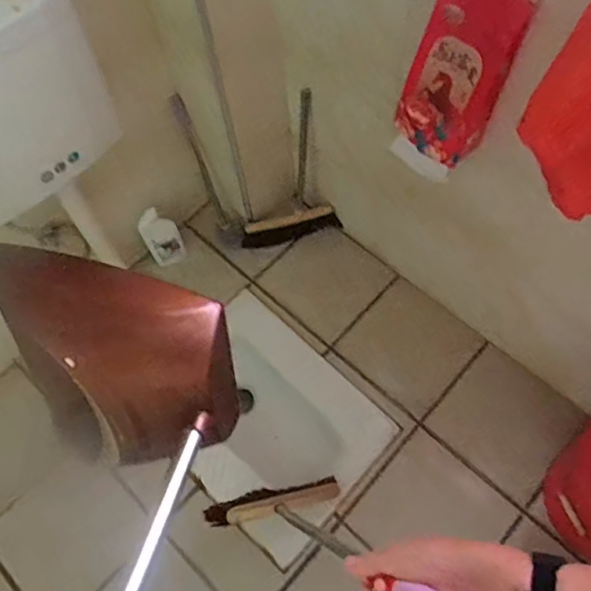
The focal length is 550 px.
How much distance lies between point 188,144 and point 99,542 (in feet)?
3.284

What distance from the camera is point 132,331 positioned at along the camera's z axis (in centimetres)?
53.0

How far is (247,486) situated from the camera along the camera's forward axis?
1371 mm

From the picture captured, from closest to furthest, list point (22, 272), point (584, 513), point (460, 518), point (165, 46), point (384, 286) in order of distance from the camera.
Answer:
point (22, 272) → point (584, 513) → point (165, 46) → point (460, 518) → point (384, 286)

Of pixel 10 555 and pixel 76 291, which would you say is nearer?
pixel 76 291

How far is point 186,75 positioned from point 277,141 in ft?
1.025

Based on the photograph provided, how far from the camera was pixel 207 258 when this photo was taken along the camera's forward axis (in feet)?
5.321

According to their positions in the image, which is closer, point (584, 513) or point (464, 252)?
point (584, 513)

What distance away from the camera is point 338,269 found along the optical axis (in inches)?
63.45

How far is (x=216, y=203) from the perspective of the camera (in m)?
1.568

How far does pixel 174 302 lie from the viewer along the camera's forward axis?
1.716ft

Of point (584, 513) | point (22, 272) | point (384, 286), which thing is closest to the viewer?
point (22, 272)

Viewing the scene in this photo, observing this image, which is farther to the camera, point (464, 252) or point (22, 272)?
point (464, 252)

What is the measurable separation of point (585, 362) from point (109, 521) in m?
1.182

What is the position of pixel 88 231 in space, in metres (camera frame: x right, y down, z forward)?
(-0.489, -0.152, 1.312)

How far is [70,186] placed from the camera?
119.0 cm

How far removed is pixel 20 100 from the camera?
0.942 meters

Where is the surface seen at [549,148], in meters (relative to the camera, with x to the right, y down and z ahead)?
(0.378, -0.219, 0.805)

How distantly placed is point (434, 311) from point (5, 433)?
1.164 meters

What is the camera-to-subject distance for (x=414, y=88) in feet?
3.043

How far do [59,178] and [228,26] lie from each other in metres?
0.545

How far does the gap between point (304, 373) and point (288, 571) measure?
0.482 m

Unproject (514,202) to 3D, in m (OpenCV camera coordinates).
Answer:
(0.431, -0.183, 1.070)
